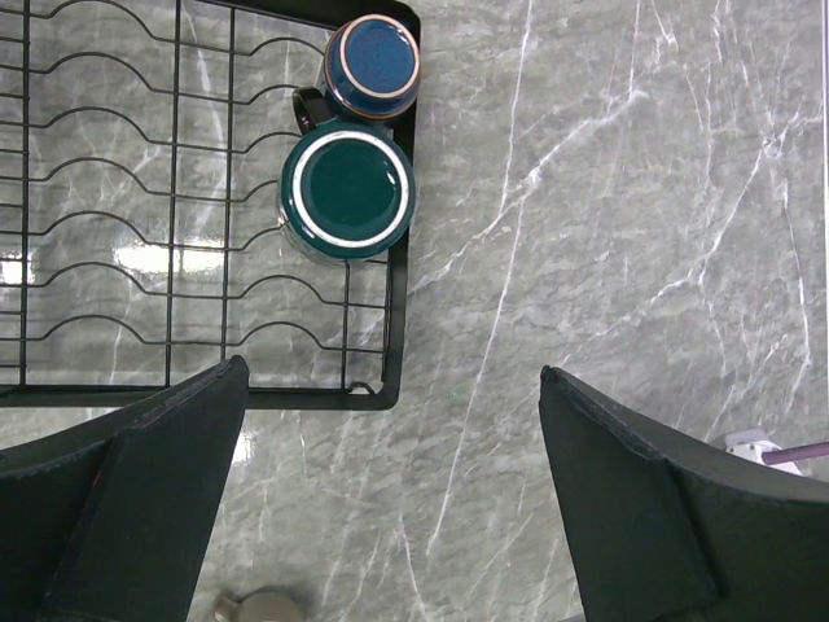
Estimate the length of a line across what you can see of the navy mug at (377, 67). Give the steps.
True size: about 5.9 cm
Opposite edges: (324, 63), (418, 71)
Size in pixels = sqrt((418 - 324)^2 + (71 - 63)^2) = 94 px
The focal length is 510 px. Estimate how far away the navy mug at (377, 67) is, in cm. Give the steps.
Depth = focal length * true size / size in pixels = 510 * 5.9 / 94 = 32.0 cm
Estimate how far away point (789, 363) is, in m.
0.56
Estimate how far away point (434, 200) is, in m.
0.43
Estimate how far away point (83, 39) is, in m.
0.35
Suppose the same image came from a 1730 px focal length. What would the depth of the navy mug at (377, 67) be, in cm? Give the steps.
Depth = focal length * true size / size in pixels = 1730 * 5.9 / 94 = 108.6 cm
